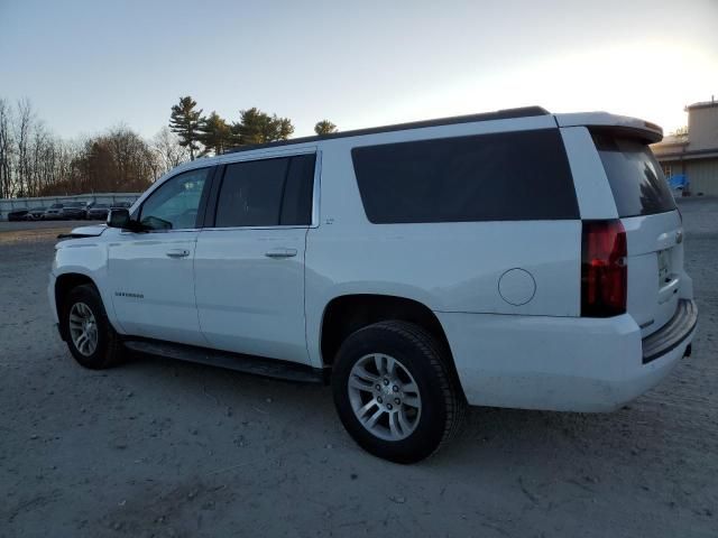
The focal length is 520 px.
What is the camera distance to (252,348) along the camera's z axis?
3.83 meters

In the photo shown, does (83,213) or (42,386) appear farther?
(83,213)

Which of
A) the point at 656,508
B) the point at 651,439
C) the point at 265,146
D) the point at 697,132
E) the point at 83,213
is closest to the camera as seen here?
the point at 656,508

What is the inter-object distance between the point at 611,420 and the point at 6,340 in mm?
6502

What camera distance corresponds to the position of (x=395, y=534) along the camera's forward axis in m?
2.54

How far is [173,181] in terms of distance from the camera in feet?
14.7

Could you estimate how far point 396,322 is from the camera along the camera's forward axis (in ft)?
10.5

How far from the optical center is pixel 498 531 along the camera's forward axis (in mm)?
2529

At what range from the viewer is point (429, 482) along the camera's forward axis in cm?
299

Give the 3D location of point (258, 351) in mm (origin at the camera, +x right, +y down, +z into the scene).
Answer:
(-730, 600, 3812)

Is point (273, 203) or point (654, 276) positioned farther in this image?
point (273, 203)

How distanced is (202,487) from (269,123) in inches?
2465

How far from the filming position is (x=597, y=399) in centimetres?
259

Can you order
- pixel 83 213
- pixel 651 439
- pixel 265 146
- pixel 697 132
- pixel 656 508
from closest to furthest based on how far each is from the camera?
pixel 656 508, pixel 651 439, pixel 265 146, pixel 697 132, pixel 83 213

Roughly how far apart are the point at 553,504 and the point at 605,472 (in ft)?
1.64

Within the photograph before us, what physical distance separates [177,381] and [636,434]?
3.71m

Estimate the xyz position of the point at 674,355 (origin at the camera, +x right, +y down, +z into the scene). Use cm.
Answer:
(173, 48, 287)

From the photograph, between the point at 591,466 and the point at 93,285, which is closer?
the point at 591,466

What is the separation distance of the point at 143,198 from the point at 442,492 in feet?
11.4

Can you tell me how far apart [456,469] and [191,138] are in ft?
229

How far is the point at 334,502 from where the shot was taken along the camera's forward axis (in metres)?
2.82

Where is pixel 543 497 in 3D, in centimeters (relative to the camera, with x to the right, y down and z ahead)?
(99, 122, 281)

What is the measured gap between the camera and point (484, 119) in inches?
116
